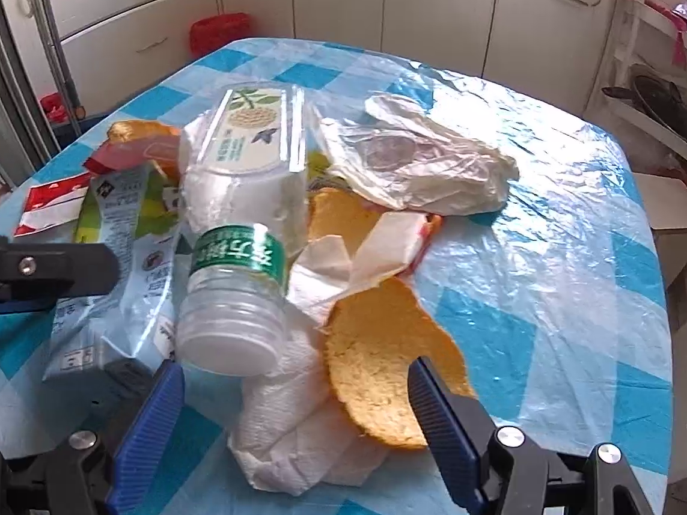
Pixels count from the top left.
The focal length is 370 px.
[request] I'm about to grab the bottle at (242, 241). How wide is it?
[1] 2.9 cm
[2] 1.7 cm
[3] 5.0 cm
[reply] [3]
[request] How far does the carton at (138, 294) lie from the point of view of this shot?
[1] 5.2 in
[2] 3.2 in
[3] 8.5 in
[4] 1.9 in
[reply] [1]
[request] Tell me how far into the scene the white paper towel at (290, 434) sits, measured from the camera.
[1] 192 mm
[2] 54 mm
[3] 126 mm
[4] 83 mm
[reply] [3]
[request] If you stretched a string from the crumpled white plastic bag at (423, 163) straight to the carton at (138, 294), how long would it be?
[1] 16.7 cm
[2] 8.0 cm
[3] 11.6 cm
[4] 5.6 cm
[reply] [1]
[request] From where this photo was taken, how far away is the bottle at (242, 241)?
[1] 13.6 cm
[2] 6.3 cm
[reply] [1]
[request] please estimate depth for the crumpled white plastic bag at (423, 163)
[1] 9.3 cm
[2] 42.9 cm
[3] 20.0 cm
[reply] [3]
